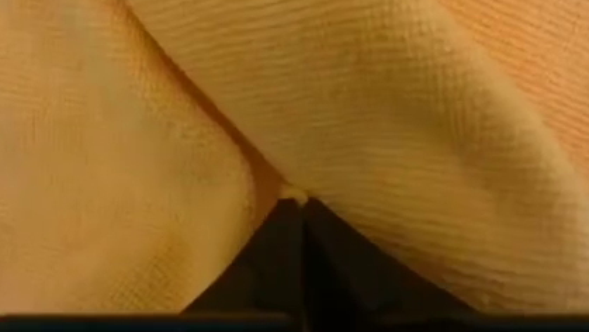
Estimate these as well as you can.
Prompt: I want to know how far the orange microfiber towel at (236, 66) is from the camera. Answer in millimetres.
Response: 99 mm

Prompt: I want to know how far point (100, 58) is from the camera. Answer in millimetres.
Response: 111 mm

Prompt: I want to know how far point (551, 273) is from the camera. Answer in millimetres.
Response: 89 mm

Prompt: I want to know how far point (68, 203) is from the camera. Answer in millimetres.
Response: 120 mm

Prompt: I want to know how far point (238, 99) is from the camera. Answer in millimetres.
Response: 104 mm

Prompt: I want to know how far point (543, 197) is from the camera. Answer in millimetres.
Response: 89 mm

